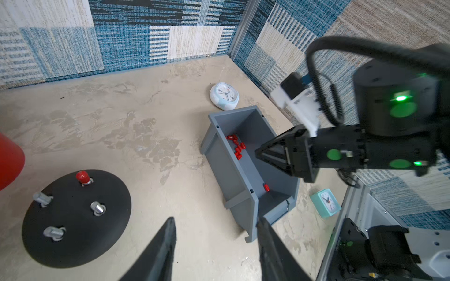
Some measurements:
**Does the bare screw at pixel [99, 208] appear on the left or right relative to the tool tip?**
left

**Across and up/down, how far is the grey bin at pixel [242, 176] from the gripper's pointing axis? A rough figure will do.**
right 46 mm, then down 104 mm

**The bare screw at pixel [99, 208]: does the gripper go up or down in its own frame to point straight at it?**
down

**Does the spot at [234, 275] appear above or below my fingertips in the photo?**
below

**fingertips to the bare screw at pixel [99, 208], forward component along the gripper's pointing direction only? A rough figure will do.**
about 71 mm

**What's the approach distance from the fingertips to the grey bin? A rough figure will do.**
about 166 mm

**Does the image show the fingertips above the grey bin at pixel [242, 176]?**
no

